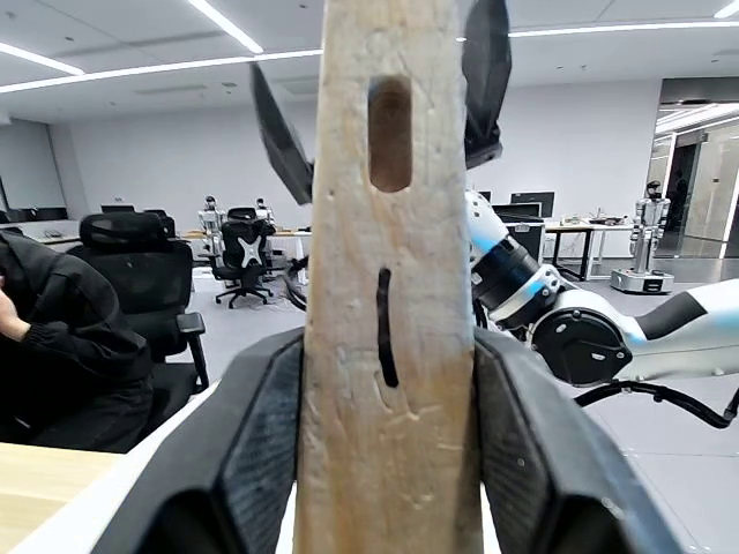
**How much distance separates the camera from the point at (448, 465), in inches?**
3.0 inches

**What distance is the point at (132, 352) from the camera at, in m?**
0.907 meters

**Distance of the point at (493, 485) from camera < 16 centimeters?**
yes

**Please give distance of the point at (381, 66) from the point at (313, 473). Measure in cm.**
9.8 centimeters

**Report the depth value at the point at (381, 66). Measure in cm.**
8.6 centimeters

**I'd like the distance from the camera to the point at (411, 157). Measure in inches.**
3.3 inches

